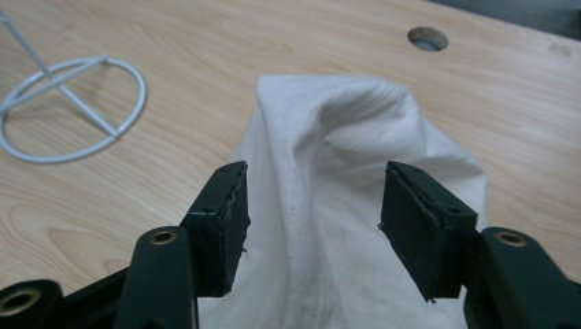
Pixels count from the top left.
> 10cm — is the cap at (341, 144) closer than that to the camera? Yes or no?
No
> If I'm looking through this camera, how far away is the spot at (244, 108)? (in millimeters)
296mm
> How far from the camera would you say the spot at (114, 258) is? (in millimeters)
215mm
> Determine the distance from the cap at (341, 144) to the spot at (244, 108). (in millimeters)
147mm
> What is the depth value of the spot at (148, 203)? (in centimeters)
24.0cm
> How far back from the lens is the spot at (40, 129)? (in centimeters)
27.8cm
